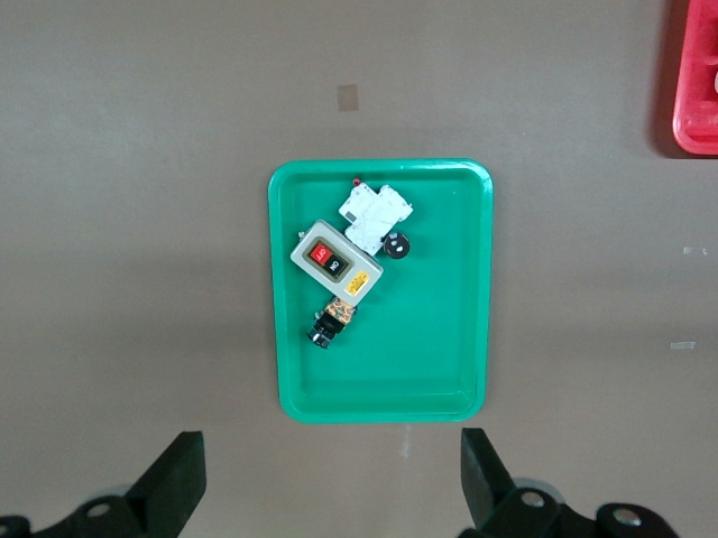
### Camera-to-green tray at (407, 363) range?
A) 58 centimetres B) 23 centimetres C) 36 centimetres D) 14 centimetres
A

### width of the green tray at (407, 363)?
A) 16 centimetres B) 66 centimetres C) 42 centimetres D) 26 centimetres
D

